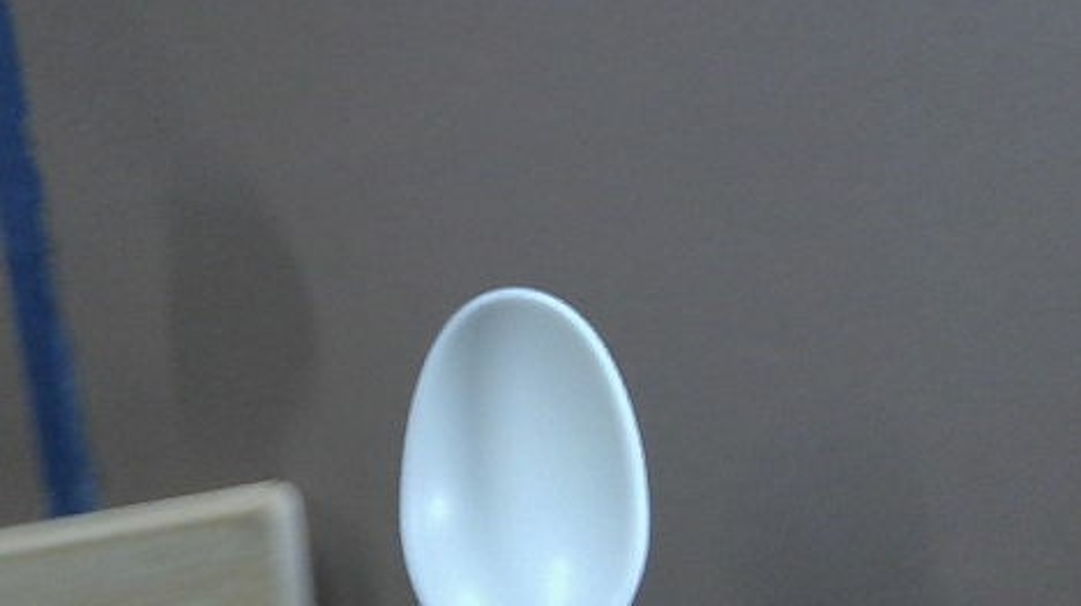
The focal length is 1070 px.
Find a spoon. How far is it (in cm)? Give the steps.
Location: (522, 464)
Opposite edges: (404, 557), (644, 557)
Span in pixels = 644 - 404 = 240 px
Physical span ~ 3.5 cm
Depth = focal length * physical span / span in pixels = 1070 * 3.5 / 240 = 15.6 cm
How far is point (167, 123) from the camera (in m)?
0.21
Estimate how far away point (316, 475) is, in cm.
21.1
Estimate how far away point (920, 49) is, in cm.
22.3
